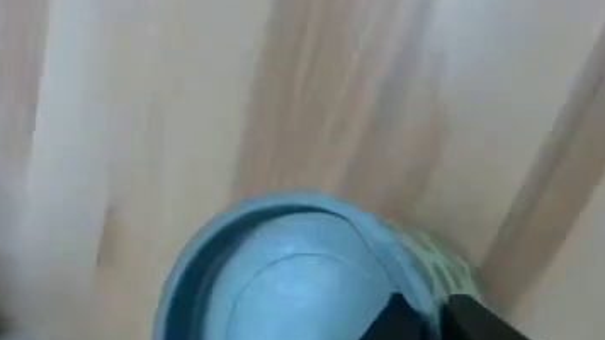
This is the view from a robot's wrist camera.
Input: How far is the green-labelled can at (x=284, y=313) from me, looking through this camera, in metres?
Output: 0.118 m
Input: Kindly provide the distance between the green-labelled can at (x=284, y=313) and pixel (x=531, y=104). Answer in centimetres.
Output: 8.0 cm
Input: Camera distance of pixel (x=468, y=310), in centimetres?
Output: 9.3 cm
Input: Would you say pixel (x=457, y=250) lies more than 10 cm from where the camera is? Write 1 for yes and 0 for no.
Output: 1
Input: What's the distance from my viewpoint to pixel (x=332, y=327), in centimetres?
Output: 11.3 cm
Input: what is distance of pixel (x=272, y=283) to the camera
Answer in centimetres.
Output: 12.0 cm
